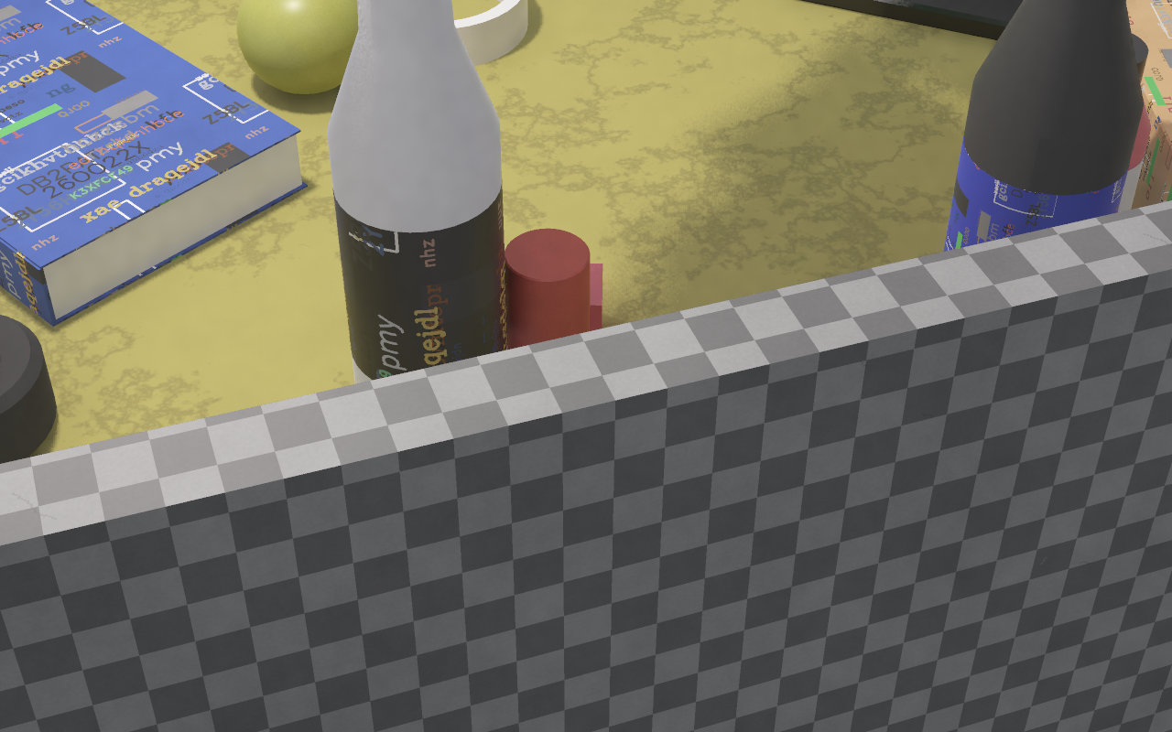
| the point at (1143, 526)/the point at (417, 306) farther from lens | the point at (417, 306) |
| the point at (1154, 103) z distance from camera | 75.3 cm |
| the point at (594, 27) depth estimate | 93.4 cm |
| the point at (996, 235) z-depth | 64.9 cm |
| range to the point at (21, 137) | 80.0 cm |
| depth at the point at (70, 97) | 82.5 cm |
